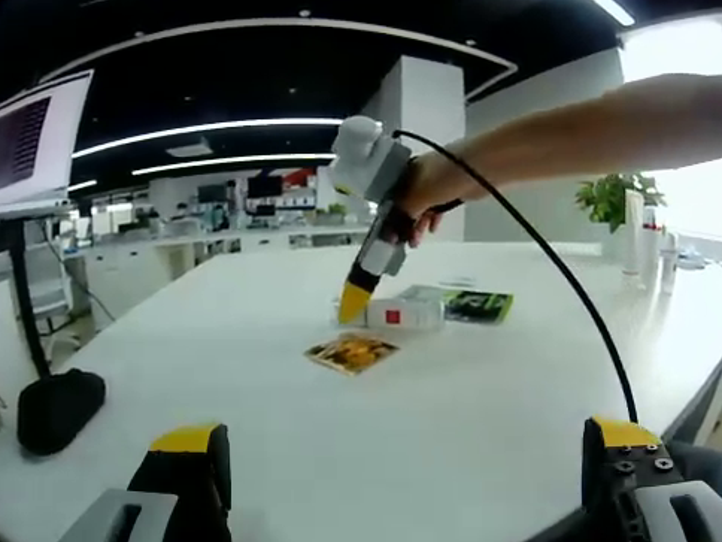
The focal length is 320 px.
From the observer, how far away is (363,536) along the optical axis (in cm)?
9.5

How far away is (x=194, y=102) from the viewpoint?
3489 millimetres

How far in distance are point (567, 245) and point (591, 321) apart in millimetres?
1159

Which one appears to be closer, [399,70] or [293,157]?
[399,70]

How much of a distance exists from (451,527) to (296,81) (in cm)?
426.7

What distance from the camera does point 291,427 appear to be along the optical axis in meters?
0.173

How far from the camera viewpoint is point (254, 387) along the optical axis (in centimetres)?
22.0

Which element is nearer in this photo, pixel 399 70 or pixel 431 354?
pixel 431 354

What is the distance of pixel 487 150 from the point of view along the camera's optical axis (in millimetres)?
222

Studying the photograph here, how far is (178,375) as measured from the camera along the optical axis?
229 millimetres

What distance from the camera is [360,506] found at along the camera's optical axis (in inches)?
4.44

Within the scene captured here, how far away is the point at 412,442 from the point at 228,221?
200.23 inches

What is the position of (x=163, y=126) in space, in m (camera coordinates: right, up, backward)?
(-3.153, 2.243, -3.871)

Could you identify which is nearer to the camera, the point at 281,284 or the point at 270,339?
the point at 270,339

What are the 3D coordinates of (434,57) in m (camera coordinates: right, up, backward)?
(0.723, 2.348, -2.833)

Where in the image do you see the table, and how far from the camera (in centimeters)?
[357,429], 17.1 centimeters

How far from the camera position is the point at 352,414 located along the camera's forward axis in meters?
0.187

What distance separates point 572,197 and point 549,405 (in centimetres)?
290.3
